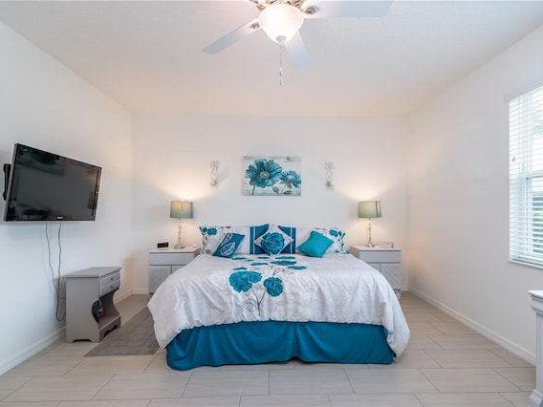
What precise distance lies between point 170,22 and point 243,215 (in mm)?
2677

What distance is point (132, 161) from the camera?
428 centimetres

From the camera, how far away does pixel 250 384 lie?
80.4 inches

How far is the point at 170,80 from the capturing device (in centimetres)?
321

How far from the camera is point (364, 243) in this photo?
172 inches

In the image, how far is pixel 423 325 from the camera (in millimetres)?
3051

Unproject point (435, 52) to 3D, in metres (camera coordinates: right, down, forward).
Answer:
(1.53, -1.42, 2.61)

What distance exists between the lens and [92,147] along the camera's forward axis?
3.34 meters

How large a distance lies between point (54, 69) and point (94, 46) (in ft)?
1.93

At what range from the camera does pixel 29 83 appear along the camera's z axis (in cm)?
250

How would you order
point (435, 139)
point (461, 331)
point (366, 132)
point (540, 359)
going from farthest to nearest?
point (366, 132) > point (435, 139) > point (461, 331) > point (540, 359)

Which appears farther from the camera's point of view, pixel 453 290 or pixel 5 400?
pixel 453 290

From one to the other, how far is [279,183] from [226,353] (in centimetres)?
260

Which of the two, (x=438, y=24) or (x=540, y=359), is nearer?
(x=540, y=359)

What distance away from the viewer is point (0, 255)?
87.0 inches

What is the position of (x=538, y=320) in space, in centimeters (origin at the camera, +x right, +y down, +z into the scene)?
(169, 74, 177)

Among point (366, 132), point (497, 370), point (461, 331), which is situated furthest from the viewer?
point (366, 132)

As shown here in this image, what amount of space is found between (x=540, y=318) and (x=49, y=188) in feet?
12.3

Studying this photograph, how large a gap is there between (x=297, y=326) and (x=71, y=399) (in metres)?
1.65

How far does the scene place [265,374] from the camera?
217 centimetres

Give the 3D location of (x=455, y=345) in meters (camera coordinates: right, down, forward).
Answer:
(1.71, 1.32, 2.60)

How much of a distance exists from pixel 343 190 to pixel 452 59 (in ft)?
7.01
